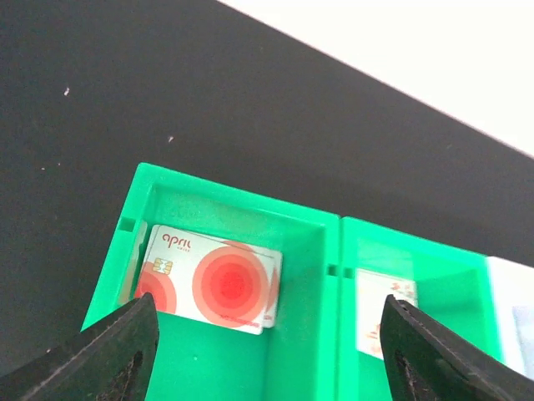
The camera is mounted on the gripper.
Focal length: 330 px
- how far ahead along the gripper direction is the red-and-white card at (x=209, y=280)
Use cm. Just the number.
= 10.5
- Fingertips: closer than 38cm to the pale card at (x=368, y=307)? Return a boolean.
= true
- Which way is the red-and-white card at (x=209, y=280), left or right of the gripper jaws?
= left
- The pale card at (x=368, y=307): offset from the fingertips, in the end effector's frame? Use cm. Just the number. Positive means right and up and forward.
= 7.5, -11.0, 12.0
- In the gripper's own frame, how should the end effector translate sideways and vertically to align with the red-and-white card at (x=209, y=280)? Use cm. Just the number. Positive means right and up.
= -4.2, -7.2
